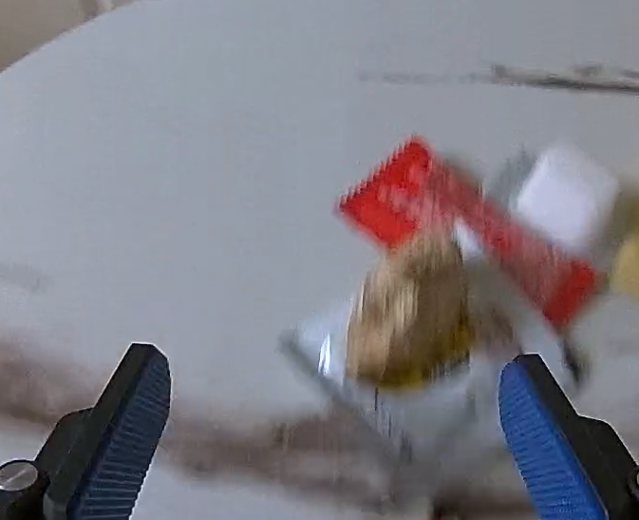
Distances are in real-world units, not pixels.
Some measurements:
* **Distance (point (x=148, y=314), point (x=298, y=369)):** 0.048 metres
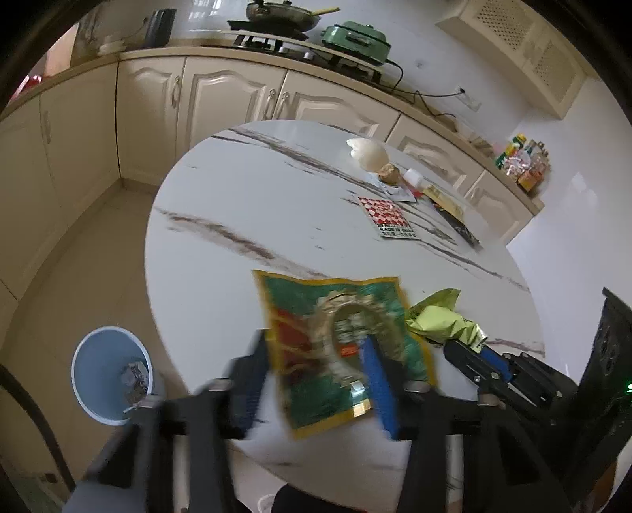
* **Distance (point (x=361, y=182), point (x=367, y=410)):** 0.283 metres
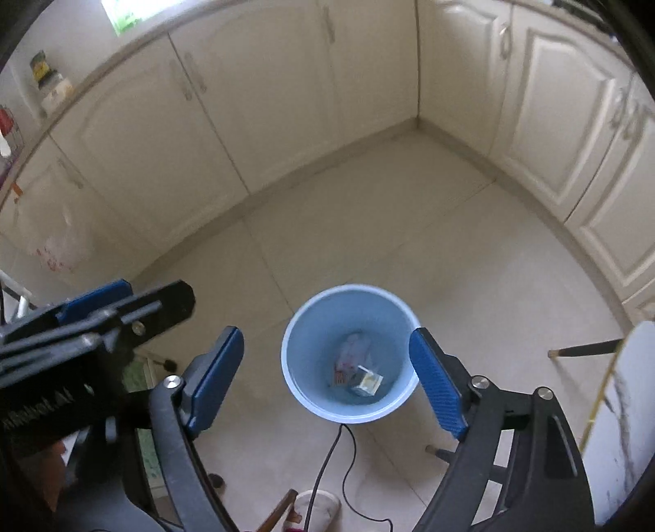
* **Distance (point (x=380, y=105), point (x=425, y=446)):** 1.187 metres
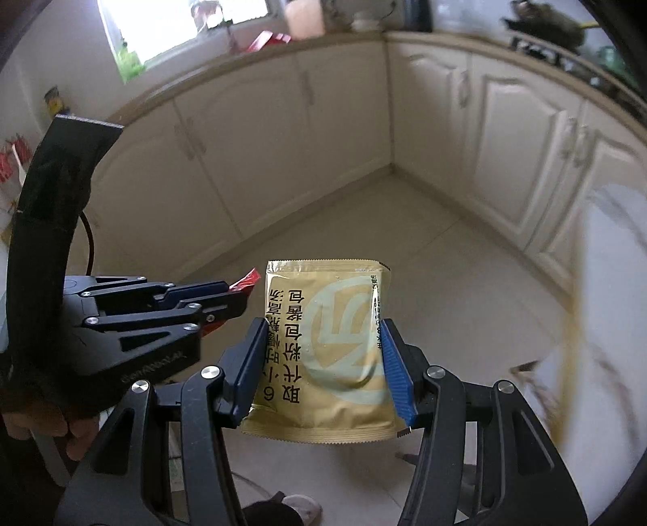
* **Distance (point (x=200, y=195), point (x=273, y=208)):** 0.336 metres
